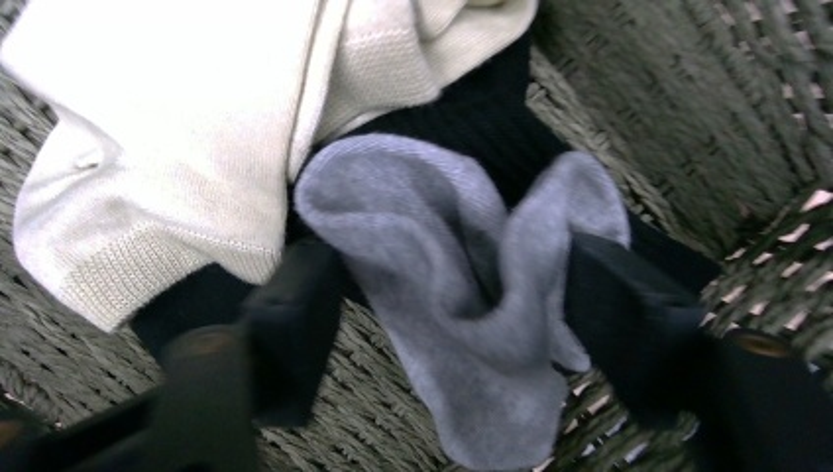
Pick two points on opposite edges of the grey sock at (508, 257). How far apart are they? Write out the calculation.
Actual span: about 5.5 cm
Endpoints: (388, 332), (617, 191)
Span in pixels = sqrt((617 - 388)^2 + (332 - 191)^2) = 269 px
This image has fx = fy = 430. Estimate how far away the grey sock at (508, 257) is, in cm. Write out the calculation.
Distance = focal length * actual span / span in pixels = 430 * 5.5 / 269 = 8.8 cm
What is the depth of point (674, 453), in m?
0.101
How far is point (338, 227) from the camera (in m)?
0.081
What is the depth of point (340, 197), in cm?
8.0
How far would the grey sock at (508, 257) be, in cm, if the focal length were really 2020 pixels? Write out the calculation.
Distance = focal length * actual span / span in pixels = 2020 * 5.5 / 269 = 41.3 cm
